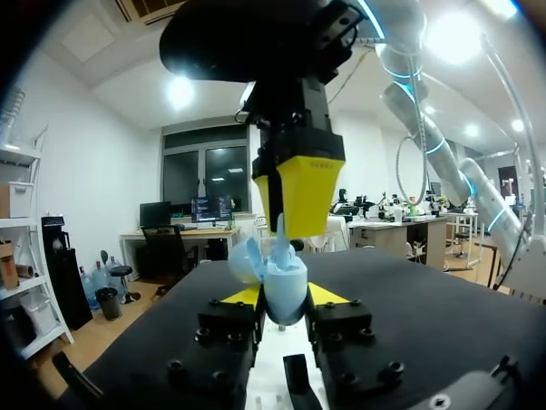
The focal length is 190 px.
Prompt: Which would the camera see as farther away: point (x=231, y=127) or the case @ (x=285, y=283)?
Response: point (x=231, y=127)

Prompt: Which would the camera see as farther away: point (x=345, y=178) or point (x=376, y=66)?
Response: point (x=345, y=178)

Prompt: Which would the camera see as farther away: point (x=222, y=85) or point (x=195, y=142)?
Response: point (x=195, y=142)

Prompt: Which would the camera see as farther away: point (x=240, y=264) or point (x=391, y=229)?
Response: point (x=391, y=229)

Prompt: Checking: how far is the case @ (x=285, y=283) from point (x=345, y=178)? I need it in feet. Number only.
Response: 9.3

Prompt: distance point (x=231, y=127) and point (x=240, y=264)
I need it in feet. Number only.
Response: 10.5

